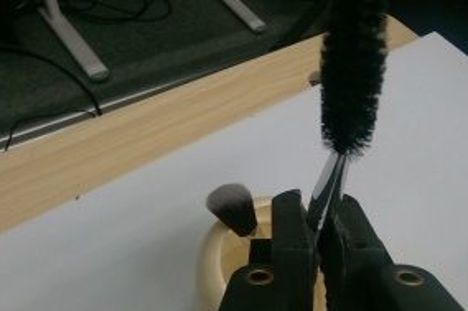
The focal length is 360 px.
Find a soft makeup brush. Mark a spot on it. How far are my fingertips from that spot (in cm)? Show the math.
Where the fingertips would meet: at (310, 221), depth ≈ 11.4 cm
Soft makeup brush: at (229, 201), depth ≈ 20.1 cm
Forward = object depth - fingertip depth = 20.1 - 11.4 = 8.7 cm
Right of the fingertips ≈ -3.8 cm
Down from the fingertips ≈ -0.5 cm
Straight-line distance = √(forward² + right² + down²) = √(8.7² + (-3.8)² + (-0.5)²) = 9.5 cm
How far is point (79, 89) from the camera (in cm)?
120.4
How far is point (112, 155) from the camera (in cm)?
36.9
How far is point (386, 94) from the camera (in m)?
0.479
